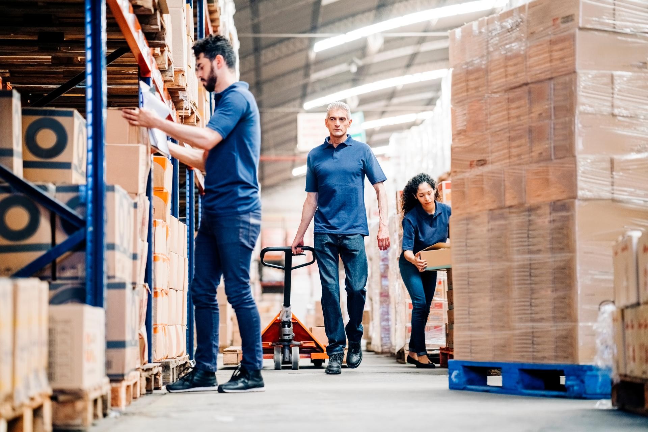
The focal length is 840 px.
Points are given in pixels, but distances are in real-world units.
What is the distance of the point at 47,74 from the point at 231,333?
332 inches

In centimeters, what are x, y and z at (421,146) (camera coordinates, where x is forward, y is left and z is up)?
(1062, -123, 88)

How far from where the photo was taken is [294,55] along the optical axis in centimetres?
1862

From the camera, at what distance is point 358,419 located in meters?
3.48

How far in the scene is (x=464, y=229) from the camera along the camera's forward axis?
4.96m

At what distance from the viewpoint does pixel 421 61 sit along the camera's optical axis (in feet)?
68.4

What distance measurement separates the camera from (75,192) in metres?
3.94

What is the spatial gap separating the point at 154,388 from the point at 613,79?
3304mm

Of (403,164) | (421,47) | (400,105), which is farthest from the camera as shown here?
(400,105)

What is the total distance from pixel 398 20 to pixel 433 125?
23.9 feet

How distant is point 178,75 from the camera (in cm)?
621

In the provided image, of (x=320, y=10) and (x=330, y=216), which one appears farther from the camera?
(x=320, y=10)

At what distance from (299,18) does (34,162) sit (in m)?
12.7

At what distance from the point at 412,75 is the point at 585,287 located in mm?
17665

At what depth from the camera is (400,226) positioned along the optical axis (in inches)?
368

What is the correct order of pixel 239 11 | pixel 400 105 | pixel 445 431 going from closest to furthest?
pixel 445 431
pixel 239 11
pixel 400 105

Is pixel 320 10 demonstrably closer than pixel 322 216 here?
No

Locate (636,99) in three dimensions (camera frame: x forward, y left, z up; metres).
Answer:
(4.47, -1.67, 0.62)

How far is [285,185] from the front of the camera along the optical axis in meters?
33.5

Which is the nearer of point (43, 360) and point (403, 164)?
point (43, 360)

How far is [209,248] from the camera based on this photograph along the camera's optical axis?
15.6 ft

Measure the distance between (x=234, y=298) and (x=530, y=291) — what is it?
1.61 m

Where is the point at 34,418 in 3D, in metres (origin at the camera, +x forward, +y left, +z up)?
(3.01, 1.04, -0.73)
